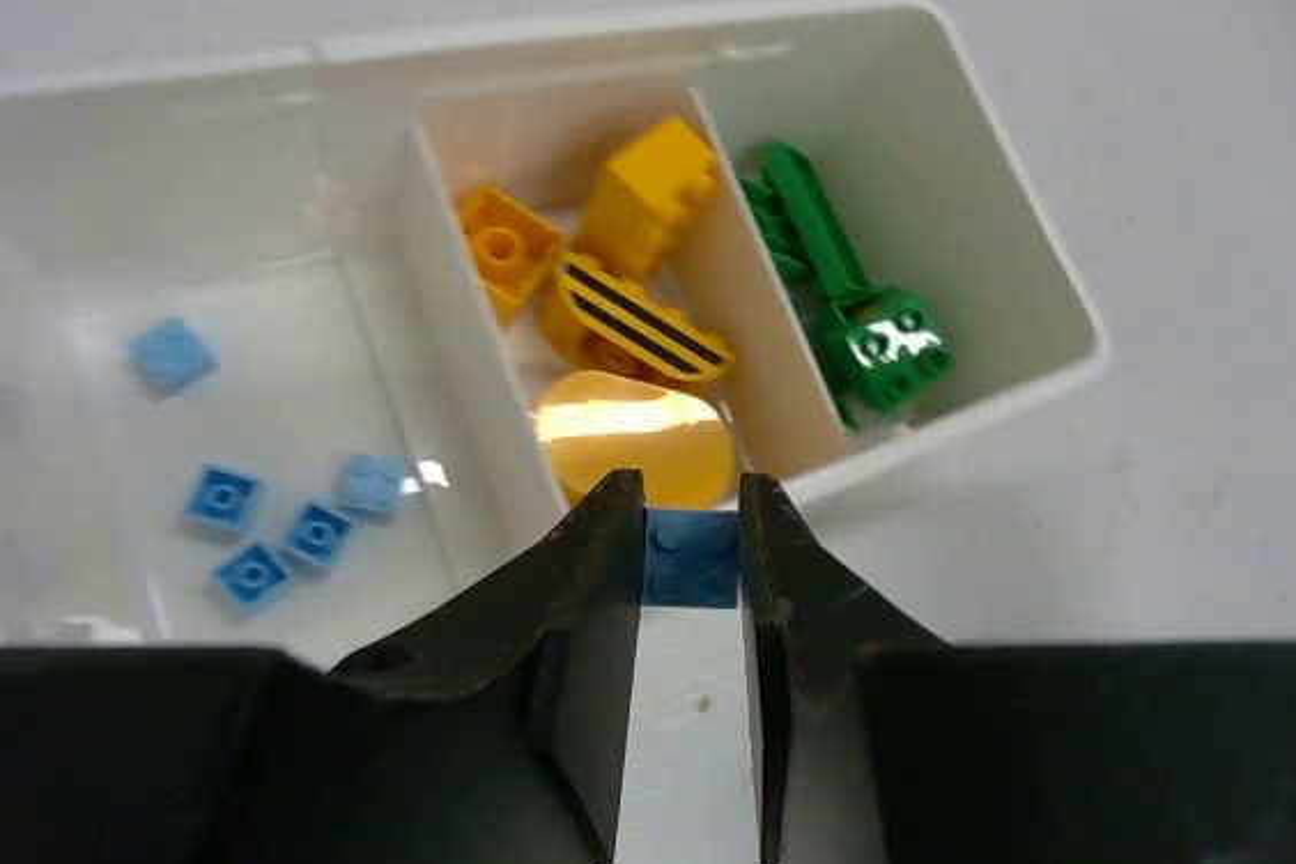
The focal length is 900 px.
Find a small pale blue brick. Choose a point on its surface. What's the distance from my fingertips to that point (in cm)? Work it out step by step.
Where the fingertips would meet: at (705, 492), depth ≈ 14.9 cm
Small pale blue brick: at (171, 357), depth ≈ 25.3 cm
Forward = object depth − fingertip depth = 25.3 − 14.9 = 10.4 cm
Right of the fingertips ≈ -15.6 cm
Down from the fingertips ≈ -2.7 cm
Distance = √(forward² + right² + down²) = √(10.4² + (-15.6)² + (-2.7)²) = 18.9 cm
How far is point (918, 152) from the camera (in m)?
0.32
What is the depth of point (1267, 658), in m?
0.03
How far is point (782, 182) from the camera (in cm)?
33.5
